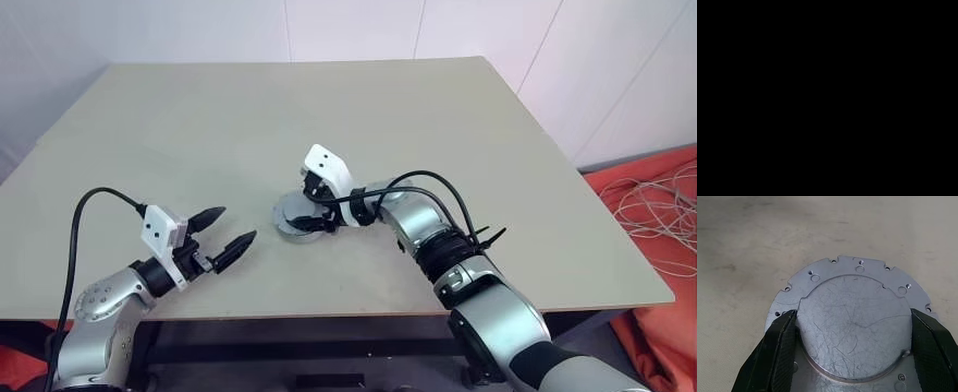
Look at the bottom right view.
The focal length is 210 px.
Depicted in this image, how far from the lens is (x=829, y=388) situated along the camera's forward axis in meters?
0.09

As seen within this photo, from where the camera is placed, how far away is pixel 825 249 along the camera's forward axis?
0.557ft

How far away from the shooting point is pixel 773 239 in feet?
0.58

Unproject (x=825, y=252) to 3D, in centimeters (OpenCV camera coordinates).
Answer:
(-0.2, -3.3, 16.8)

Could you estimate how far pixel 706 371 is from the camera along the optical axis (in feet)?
0.41

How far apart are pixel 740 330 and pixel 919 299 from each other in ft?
0.36

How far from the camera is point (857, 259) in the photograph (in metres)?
0.11

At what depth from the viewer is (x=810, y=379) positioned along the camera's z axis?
0.291 feet

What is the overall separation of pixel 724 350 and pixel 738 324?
0.70 inches

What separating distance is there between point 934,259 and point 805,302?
0.11 metres

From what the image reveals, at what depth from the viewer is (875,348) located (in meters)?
0.09

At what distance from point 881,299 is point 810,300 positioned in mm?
34

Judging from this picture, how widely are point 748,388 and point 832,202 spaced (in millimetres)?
181

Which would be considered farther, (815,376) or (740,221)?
(740,221)

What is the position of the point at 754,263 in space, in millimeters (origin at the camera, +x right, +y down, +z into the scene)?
(-57, -24, 164)

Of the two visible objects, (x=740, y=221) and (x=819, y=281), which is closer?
(x=819, y=281)

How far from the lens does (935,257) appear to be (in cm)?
16.0

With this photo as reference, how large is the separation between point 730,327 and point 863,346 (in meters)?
0.09

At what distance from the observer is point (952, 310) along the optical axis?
0.458 ft

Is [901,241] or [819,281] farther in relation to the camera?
[901,241]

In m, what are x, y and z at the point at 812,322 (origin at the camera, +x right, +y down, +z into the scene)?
(-0.007, 0.013, 0.097)
